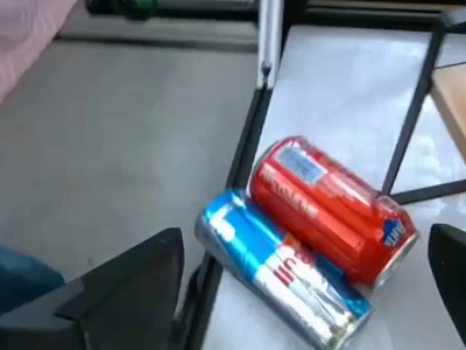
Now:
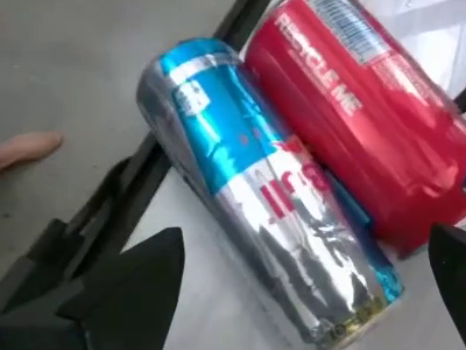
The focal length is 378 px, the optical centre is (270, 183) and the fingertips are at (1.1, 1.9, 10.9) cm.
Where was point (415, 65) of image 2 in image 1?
[347, 172]
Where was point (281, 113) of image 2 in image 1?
[278, 222]
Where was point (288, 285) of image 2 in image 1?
[303, 323]
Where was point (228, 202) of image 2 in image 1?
[259, 283]
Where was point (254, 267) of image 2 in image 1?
[283, 319]
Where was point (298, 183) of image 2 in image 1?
[294, 263]
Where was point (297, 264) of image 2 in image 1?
[306, 309]
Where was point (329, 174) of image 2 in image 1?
[314, 251]
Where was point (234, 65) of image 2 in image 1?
[245, 201]
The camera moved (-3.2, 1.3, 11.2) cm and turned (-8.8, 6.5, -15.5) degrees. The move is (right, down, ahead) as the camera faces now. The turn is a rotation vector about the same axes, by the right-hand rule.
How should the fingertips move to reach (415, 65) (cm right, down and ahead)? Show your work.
Match in image 1: (347, 172)
Lens distortion: small
Without the rotation = (347, 172) rotated by (8.8, -6.5, 15.5) degrees = (312, 130)
Shift in x = 312 − 415 = -103 px
Pixels from centre = 312 − 270 = 42 px
Depth = (focal length × move right − pixels from centre × move ahead) / shift = (378 × (-3.2) − 42 × 11.2) / (-103) = (-1209.6 − 470.4) / (-103) = -1680 / (-103) = 16.3 cm
Right of the camera = (x − centre x) × depth / focal length = (415 − 270) × 16.3 / 378 = 6.3 cm
Down from the camera = (y − centre y) × depth / focal length = (65 − 183) × 16.3 / 378 = -5.1 cm
From the fingertips = (right, down, depth) − fingertips = (6.3, -5.1, 16.3) − (1.1, 1.9, 10.9) = (5.2, -7.0, 5.4) cm
Between the fingers? no
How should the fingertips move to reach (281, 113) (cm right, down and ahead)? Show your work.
Match in image 1: (278, 222)
Lens distortion: small
Without the rotation = (278, 222) rotated by (8.8, -6.5, 15.5) degrees = (233, 159)
Shift in x = 233 − 281 = -48 px
Pixels from centre = 233 − 270 = -37 px
Depth = (focal length × move right − pixels from centre × move ahead) / shift = (378 × (-3.2) − (-37) × 11.2) / (-48) = (-1209.6 − (-414.4)) / (-48) = -795.2 / (-48) = 16.6 cm
Right of the camera = (x − centre x) × depth / focal length = (281 − 270) × 16.6 / 378 = 0.5 cm
Down from the camera = (y − centre y) × depth / focal length = (113 − 183) × 16.6 / 378 = -3.1 cm
From the fingertips = (right, down, depth) − fingertips = (0.5, -3.1, 16.6) − (1.1, 1.9, 10.9) = (-0.6, -5.0, 5.7) cm
Between the fingers? no
